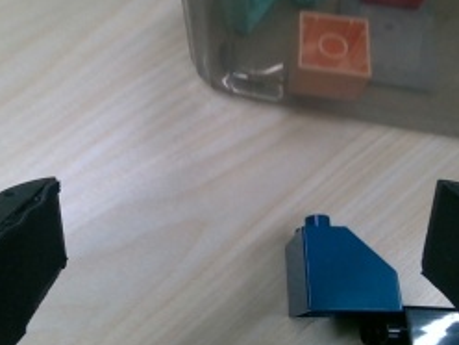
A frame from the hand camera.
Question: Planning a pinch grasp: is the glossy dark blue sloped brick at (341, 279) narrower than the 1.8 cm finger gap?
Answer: nope

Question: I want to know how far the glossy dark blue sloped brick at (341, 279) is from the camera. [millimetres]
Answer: 136 mm, roughly.

